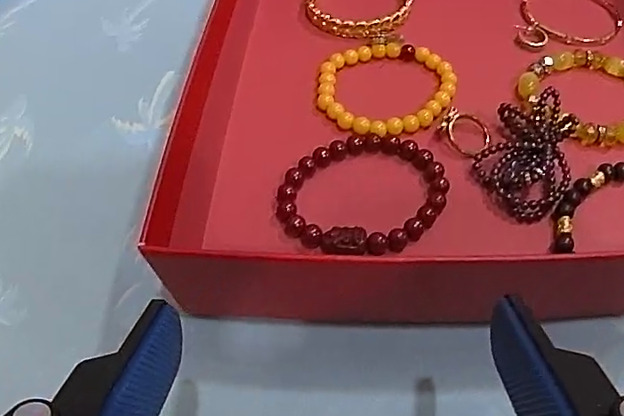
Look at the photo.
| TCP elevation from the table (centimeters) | 5.7 |
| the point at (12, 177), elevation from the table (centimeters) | 0.0 |
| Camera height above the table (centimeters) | 18.0 |
